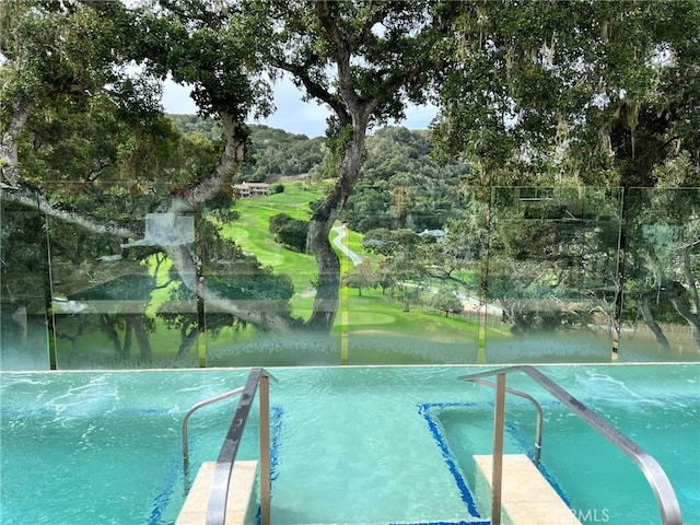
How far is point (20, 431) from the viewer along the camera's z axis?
3.75 meters

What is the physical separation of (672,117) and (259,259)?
5.59 meters

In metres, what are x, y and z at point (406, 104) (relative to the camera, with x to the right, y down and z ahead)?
(0.83, -2.32, 7.71)

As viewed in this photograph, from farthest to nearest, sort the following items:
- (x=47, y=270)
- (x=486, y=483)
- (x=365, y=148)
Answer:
(x=365, y=148)
(x=47, y=270)
(x=486, y=483)

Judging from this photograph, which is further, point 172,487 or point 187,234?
point 187,234

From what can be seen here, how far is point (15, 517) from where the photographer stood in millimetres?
2660

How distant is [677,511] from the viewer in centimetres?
121

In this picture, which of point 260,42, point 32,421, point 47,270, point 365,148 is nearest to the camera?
point 32,421

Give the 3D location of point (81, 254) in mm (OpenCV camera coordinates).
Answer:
(-2465, -75, 4824)

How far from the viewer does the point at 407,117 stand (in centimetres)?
807

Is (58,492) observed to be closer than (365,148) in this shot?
Yes

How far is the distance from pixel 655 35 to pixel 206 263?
569cm

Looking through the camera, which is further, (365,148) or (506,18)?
(365,148)

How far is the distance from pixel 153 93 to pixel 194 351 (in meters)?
3.48

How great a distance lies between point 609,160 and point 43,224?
606 cm

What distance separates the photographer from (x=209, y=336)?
5043mm

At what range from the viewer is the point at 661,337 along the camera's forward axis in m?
5.28

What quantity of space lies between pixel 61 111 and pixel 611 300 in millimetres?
7503

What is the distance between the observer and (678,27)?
600cm

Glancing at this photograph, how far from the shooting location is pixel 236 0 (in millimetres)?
6645

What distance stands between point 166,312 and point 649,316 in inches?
188

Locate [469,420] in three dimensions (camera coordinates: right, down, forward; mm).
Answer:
(860, 1135, 3773)

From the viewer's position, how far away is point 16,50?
5.89 metres
